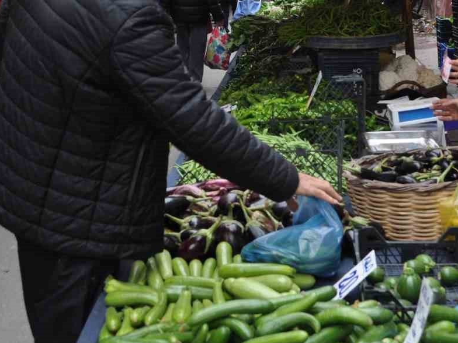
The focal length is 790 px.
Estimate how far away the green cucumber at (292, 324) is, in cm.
203.9
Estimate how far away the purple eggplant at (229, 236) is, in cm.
279.3
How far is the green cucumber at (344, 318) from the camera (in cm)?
206.4
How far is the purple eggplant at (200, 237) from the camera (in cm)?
273.6
